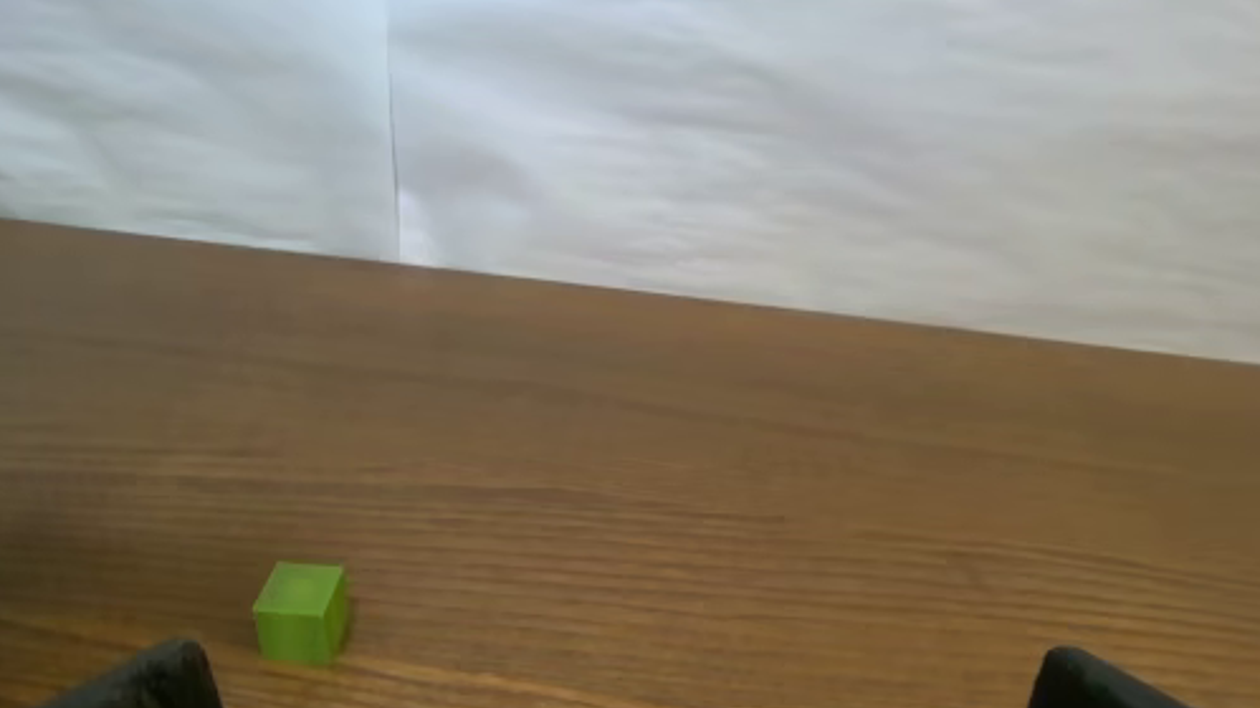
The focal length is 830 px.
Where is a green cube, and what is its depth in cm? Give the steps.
Location: (299, 608)
Opposite edges: (297, 660), (305, 564)
Size in pixels = sqrt((305 - 297)**2 + (660 - 564)**2) = 96 px
Actual size ~ 3.6 cm
Depth = focal length * actual size / size in pixels = 830 * 3.6 / 96 = 31.1 cm
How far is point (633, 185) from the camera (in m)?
0.593
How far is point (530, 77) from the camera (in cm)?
56.1
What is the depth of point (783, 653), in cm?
33.8
